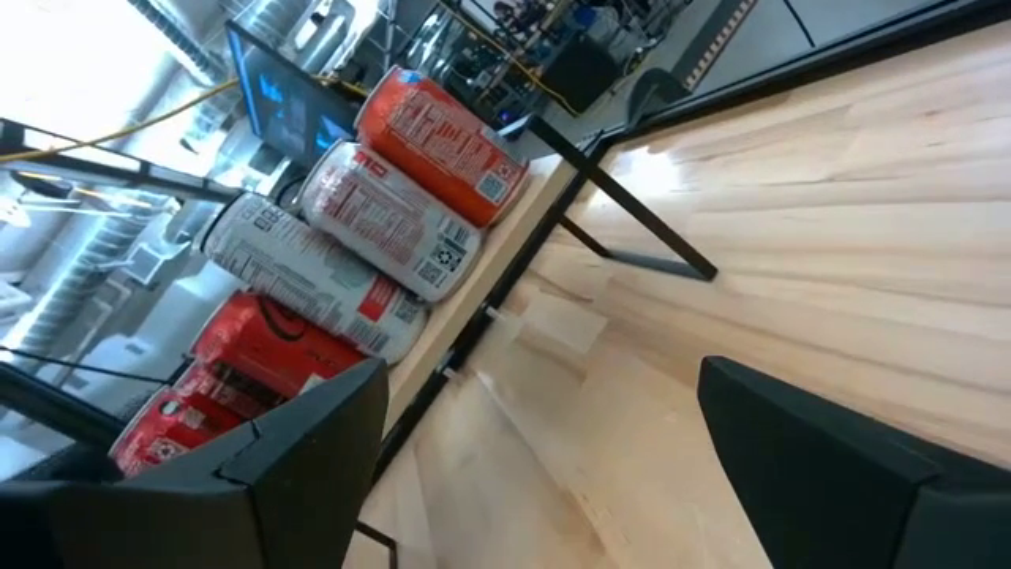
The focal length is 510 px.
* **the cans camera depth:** 352 millimeters.
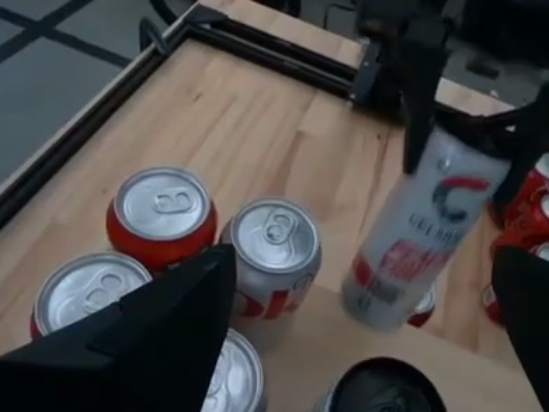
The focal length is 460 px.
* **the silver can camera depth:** 279 millimeters.
